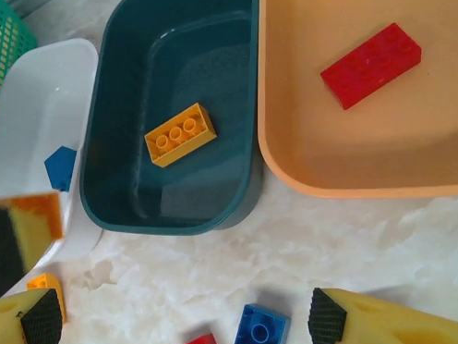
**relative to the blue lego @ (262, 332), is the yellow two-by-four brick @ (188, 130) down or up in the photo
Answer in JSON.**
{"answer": "up"}

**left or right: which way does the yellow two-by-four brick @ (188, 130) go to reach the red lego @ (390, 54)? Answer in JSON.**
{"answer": "right"}

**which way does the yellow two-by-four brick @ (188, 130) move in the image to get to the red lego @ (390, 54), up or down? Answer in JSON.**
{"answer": "up"}

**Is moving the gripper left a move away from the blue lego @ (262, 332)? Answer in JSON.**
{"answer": true}

